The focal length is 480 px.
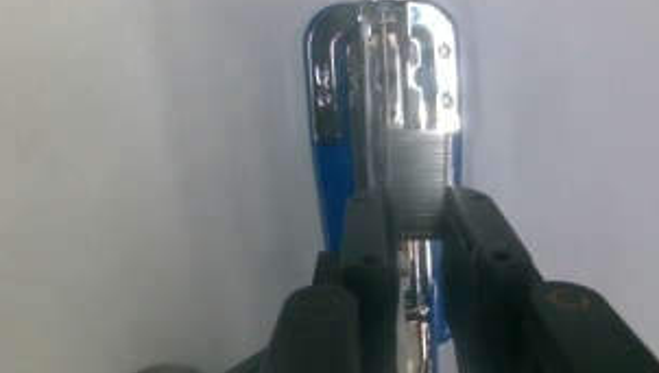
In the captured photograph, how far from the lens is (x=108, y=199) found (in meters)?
0.198

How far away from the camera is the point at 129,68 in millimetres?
190

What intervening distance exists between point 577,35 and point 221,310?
17.8 cm

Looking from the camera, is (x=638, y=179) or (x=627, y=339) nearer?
(x=627, y=339)

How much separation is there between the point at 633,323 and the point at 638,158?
0.069 m

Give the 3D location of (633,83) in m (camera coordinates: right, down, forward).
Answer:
(0.118, -0.040, 0.174)

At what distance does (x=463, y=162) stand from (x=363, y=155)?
47 millimetres

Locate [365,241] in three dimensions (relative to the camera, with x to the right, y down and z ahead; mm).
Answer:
(6, 10, 83)

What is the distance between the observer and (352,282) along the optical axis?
0.075 meters

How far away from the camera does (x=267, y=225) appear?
19.4 cm

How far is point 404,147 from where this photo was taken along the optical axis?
9.9 cm

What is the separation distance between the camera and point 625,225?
0.180 meters

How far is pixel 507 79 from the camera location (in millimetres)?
178

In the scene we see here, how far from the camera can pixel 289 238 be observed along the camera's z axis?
19.4cm

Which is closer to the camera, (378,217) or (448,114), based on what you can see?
(378,217)

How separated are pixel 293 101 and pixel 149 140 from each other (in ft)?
0.193

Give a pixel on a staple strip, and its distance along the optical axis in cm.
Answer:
[415,184], 10.1 cm

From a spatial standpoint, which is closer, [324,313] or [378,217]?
[324,313]
